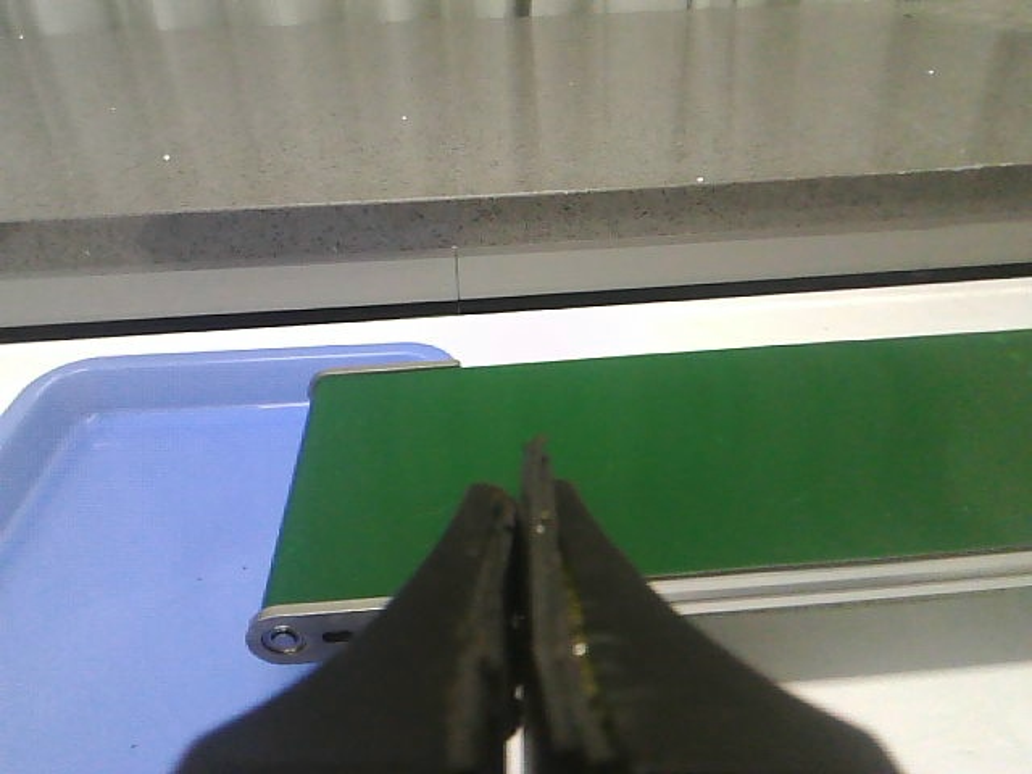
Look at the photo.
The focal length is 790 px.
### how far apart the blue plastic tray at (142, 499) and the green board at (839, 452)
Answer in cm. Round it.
36 centimetres.

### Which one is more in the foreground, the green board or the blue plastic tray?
The green board.

